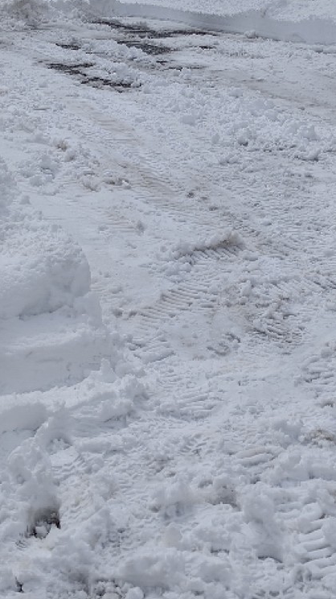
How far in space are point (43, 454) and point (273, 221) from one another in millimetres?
2612

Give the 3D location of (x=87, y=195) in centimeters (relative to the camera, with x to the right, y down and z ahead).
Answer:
(-54, -69, 532)

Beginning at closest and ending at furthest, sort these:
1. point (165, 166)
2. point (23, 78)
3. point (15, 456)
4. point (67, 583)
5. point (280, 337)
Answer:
1. point (67, 583)
2. point (15, 456)
3. point (280, 337)
4. point (165, 166)
5. point (23, 78)

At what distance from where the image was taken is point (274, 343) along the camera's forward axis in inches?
142

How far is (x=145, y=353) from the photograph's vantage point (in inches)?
138

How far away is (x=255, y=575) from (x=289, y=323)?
1619 millimetres

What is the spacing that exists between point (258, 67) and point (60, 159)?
4.63m

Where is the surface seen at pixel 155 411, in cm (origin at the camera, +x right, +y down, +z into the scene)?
(-5, 43, 312)

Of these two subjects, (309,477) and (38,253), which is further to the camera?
(38,253)

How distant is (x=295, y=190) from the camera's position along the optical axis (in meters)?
5.48

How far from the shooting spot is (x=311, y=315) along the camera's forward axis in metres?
3.85

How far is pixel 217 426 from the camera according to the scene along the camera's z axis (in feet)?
9.93

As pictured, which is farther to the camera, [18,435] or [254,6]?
[254,6]

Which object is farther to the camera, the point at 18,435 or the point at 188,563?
the point at 18,435

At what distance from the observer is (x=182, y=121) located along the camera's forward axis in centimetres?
720

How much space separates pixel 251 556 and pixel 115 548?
407 millimetres

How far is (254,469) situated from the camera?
2.78 metres

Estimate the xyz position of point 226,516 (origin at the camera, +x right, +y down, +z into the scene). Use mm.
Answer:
(184, 678, 2570)

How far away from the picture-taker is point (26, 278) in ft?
12.0

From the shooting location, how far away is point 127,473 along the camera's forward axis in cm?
278

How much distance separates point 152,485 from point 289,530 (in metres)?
0.48

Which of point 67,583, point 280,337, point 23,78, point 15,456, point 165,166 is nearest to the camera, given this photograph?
point 67,583

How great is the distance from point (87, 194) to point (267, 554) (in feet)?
11.0
